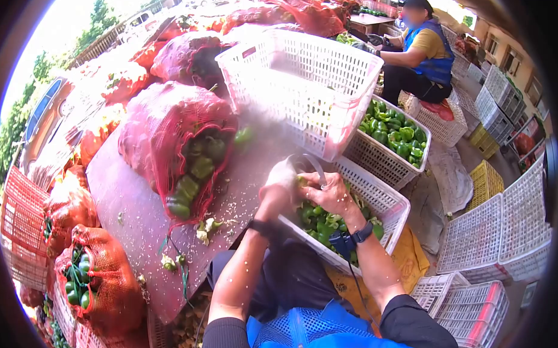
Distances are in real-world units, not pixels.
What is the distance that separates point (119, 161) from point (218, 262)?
84.5cm

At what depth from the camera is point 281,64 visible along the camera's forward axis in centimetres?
78.6

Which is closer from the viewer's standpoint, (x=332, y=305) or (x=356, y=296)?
(x=332, y=305)

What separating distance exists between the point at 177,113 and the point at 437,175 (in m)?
1.436

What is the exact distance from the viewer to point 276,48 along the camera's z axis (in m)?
0.721

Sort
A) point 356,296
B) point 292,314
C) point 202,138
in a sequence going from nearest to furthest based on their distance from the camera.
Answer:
point 292,314 < point 202,138 < point 356,296

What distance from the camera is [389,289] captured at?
0.986ft

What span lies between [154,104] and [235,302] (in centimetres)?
66.8

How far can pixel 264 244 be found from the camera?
355mm

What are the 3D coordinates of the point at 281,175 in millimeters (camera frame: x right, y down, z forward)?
(5, 4, 386)

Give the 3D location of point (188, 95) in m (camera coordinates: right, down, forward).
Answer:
(-0.310, -0.277, 0.546)

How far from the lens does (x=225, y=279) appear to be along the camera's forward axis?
303 millimetres

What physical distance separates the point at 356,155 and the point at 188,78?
38.56 inches

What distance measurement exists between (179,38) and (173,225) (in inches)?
39.54

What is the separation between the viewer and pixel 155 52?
1.105 metres

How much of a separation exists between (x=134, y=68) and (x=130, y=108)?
0.776m

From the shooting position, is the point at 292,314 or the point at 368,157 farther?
the point at 368,157

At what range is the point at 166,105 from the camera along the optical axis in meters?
0.494

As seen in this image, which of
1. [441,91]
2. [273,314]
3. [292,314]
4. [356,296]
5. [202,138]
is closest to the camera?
[292,314]

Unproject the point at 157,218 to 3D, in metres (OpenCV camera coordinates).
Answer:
(-0.459, 0.165, 0.576)

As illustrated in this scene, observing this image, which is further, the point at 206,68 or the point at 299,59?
the point at 206,68

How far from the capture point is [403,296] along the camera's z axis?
0.252 m

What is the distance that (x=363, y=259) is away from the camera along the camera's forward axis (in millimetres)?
352
